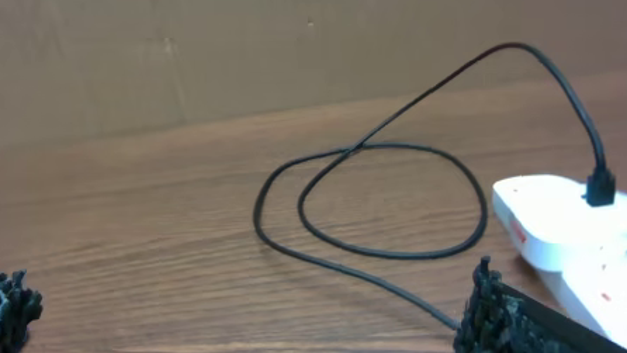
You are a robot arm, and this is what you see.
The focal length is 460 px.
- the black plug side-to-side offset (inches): right: 8.1
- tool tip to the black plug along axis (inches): 6.3
